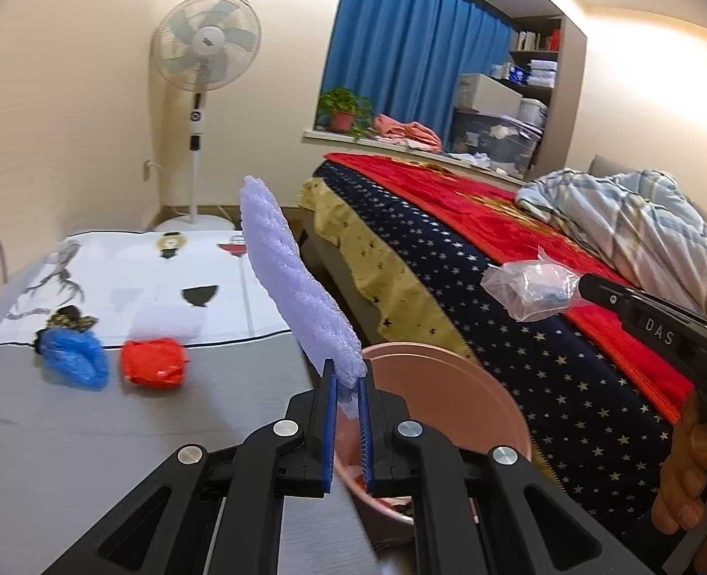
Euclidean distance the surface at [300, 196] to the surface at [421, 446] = 1.23 m
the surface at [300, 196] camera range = 1.20 m
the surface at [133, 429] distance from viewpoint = 0.21 m
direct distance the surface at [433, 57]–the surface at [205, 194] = 2.05 m
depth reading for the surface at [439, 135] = 2.33 m
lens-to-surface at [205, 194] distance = 1.43 m
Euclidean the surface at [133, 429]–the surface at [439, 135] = 2.72 m
